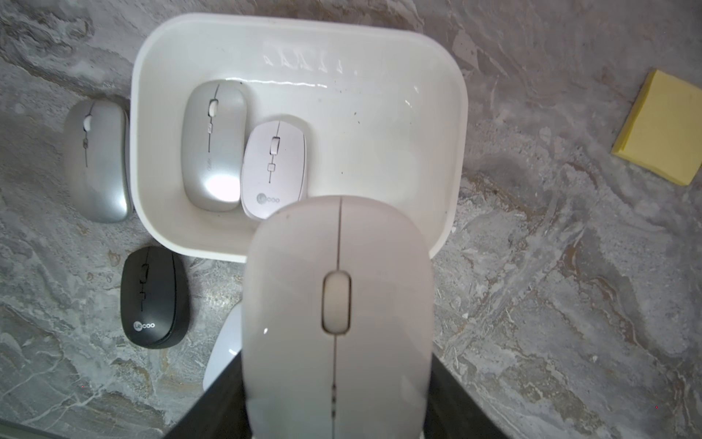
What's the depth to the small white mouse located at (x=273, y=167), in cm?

The small white mouse located at (x=273, y=167) sits about 21.8 cm away.

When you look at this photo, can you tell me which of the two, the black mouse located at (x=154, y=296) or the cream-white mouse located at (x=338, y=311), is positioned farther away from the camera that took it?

The black mouse is more distant.

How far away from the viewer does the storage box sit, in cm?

Somewhere near 20.7 cm.

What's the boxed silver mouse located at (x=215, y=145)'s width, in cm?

My estimate is 5.6 cm.

